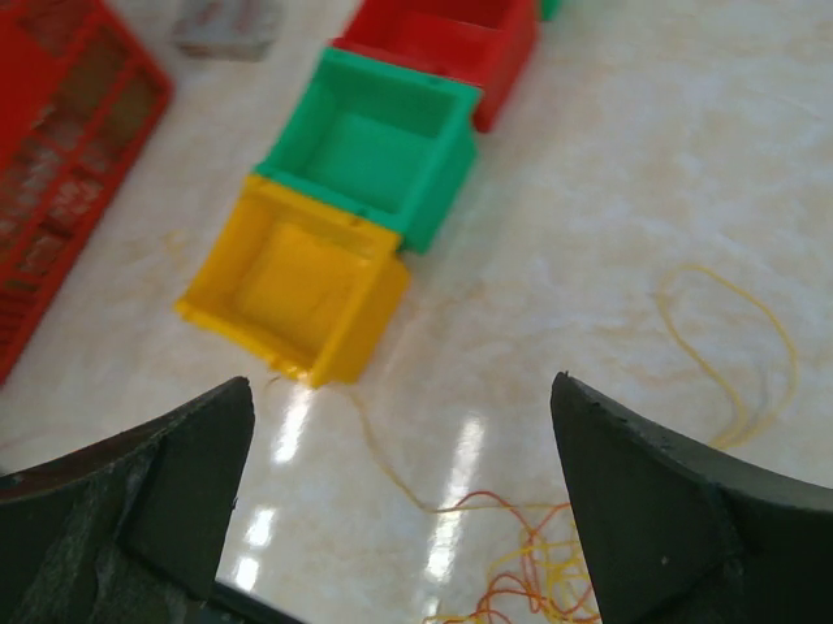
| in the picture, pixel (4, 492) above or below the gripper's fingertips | below |
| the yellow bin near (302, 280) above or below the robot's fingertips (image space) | above |
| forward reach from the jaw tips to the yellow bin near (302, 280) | 23.2 cm |
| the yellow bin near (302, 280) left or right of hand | left |
